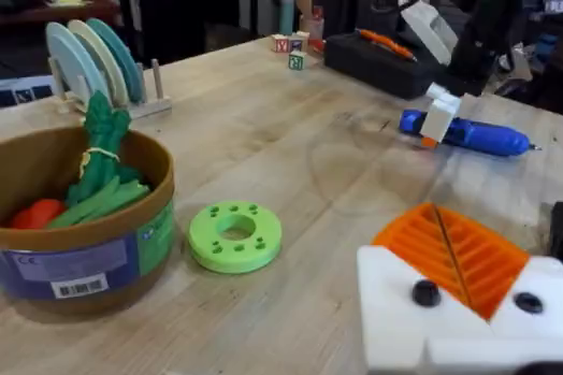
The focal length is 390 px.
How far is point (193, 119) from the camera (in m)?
0.580
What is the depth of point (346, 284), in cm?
36.8
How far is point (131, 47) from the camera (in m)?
2.675
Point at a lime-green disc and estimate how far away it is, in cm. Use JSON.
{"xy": [234, 231], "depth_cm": 39.8}
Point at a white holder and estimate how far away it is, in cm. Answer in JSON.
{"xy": [148, 106], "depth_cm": 56.6}
